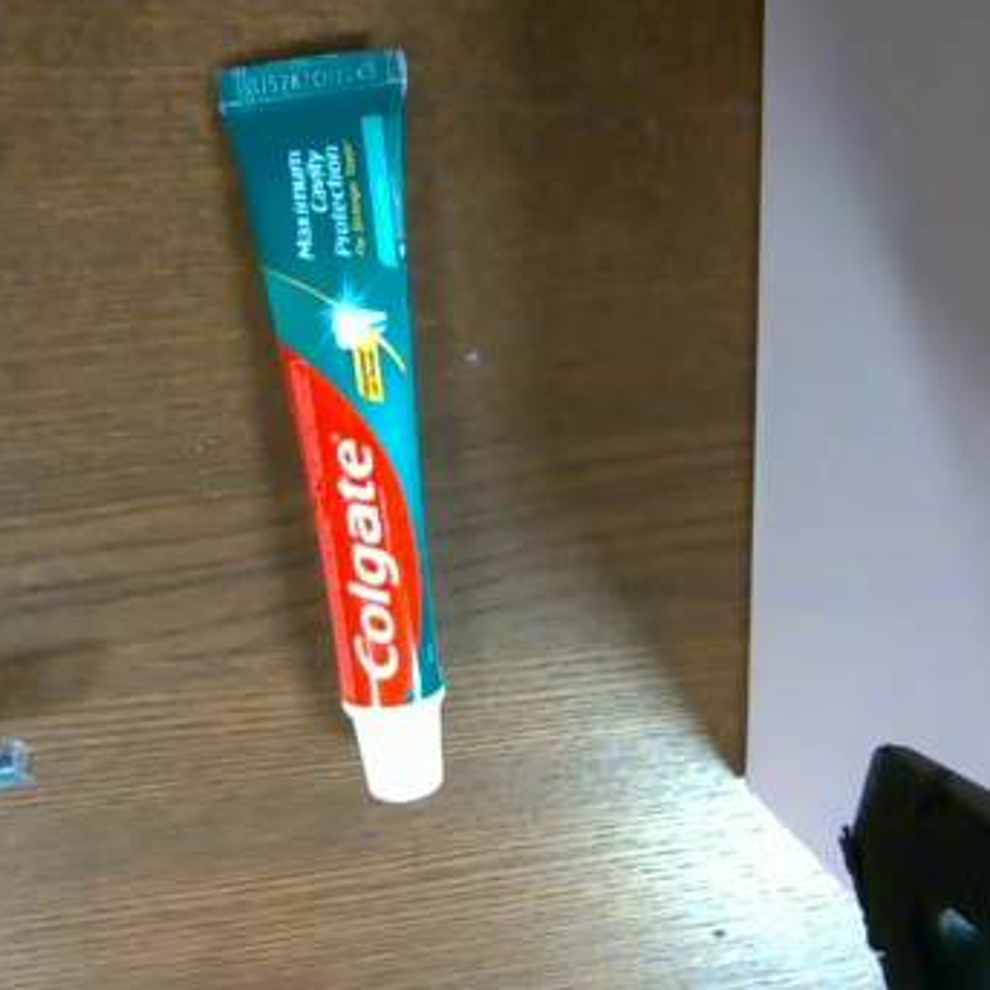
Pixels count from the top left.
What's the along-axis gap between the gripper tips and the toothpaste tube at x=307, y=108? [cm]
11.2 centimetres.
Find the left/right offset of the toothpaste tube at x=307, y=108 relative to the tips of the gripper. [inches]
Left 0.7 inches.
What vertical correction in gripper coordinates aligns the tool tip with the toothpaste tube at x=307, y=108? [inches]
Up 2.2 inches.
